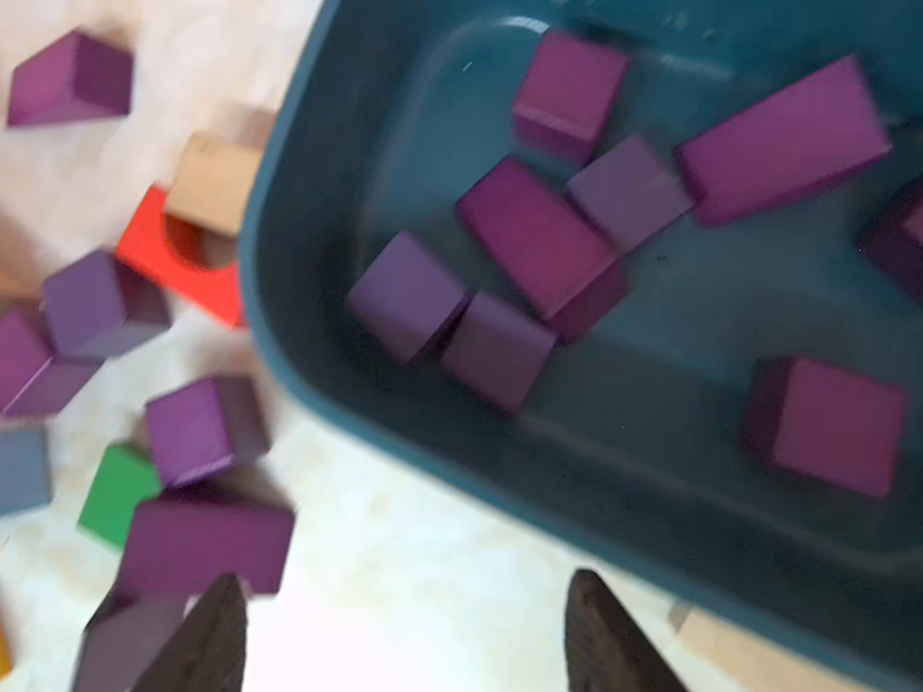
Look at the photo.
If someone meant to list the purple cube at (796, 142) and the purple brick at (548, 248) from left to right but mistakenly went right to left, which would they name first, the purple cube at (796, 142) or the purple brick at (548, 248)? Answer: the purple cube
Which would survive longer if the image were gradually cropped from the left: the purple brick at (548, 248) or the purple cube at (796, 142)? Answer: the purple cube
